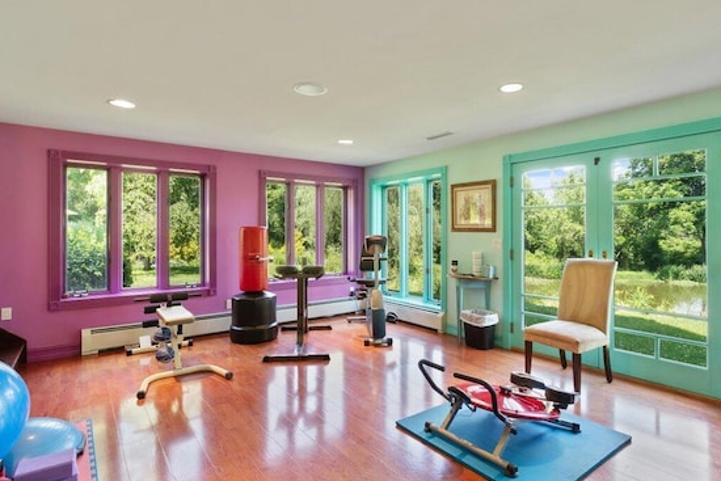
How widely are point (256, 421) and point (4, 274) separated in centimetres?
332

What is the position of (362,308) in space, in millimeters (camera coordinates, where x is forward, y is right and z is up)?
(6615, 39, -1130)

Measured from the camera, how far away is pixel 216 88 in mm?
3147

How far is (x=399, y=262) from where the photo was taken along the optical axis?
6.49 metres

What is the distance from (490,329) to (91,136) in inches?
202

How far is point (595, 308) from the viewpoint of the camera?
11.5ft

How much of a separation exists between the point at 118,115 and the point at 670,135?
5031 mm

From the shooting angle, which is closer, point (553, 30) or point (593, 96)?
point (553, 30)

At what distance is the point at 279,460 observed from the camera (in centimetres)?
240

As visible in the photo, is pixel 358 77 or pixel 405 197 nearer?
pixel 358 77

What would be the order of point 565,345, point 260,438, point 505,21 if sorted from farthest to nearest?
point 565,345
point 260,438
point 505,21

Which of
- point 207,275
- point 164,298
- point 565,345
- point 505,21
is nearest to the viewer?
point 505,21

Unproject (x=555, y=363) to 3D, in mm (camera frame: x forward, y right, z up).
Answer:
(4119, 2039, -1288)

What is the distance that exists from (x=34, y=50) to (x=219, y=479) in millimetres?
2792

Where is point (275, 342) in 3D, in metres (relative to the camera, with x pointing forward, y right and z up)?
(5.05, -1.06, -1.29)

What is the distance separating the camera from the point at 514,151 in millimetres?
4590

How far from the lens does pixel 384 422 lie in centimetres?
286

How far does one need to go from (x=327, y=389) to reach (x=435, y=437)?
1.19 metres

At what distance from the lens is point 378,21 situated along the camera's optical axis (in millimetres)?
2127

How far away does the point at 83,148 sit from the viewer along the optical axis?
4.59 m

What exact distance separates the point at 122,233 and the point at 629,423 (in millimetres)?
5438

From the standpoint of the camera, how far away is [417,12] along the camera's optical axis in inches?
80.0

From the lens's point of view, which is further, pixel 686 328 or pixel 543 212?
pixel 543 212
